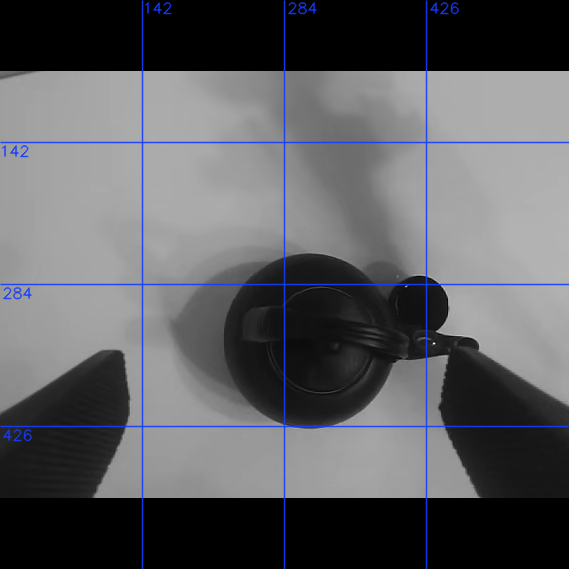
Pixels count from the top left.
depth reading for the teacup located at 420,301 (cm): 39.1
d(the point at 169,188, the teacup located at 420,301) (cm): 20.0
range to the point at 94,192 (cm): 38.0
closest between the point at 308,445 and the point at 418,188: point at 308,445
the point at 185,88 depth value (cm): 40.5
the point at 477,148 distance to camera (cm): 46.3
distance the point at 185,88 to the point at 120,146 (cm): 6.6
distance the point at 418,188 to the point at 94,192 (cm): 25.3
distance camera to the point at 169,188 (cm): 39.4
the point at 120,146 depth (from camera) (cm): 39.0
